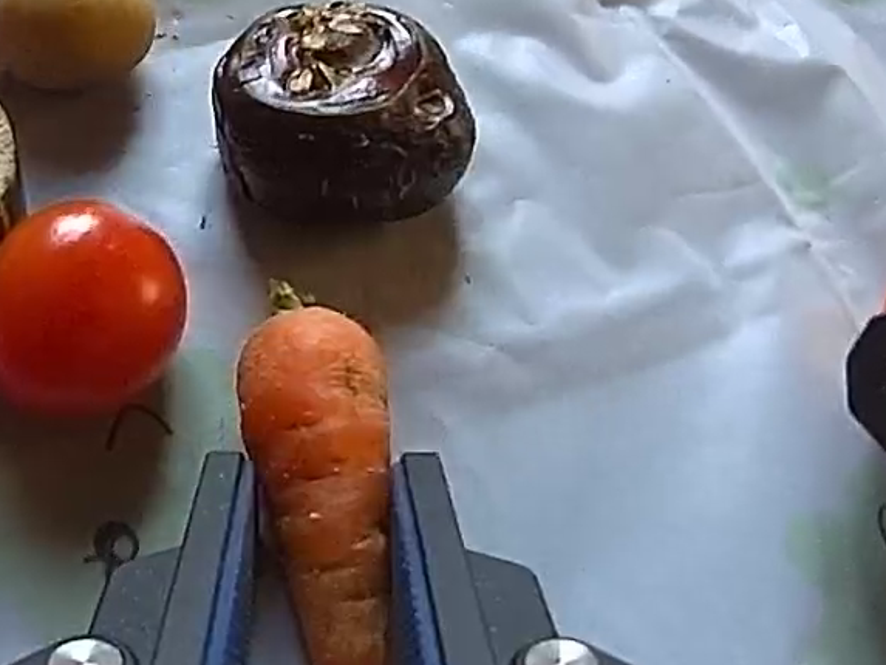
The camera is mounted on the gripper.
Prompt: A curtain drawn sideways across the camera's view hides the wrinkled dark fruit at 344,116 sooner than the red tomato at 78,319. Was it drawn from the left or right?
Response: right

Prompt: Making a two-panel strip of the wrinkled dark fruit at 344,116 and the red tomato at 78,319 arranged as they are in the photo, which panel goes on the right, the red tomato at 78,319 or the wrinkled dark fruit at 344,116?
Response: the wrinkled dark fruit

